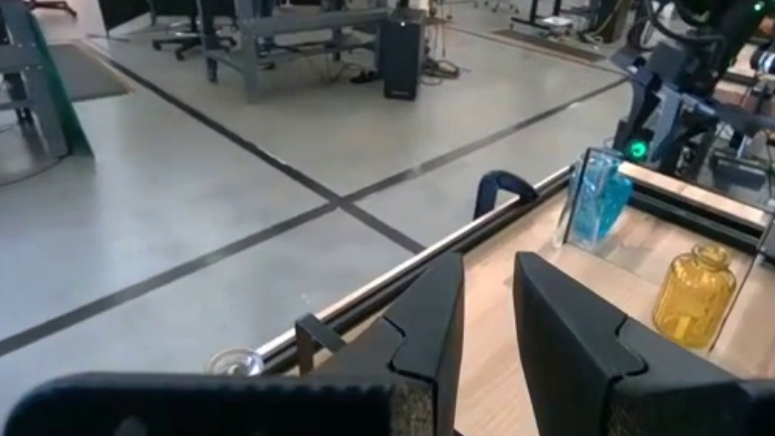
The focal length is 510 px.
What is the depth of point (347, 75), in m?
4.270
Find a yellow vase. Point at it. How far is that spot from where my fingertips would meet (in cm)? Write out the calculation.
Where the fingertips would meet: pixel (495, 277), depth ≈ 11.0 cm
Yellow vase: pixel (699, 285), depth ≈ 48.8 cm
Forward = object depth − fingertip depth = 48.8 − 11.0 = 37.8 cm
Right of the fingertips ≈ 23.4 cm
Down from the fingertips ≈ 7.5 cm
Straight-line distance = √(forward² + right² + down²) = √(37.8² + 23.4² + 7.5²) = 45.1 cm
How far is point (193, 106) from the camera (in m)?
3.394
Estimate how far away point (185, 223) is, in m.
2.194
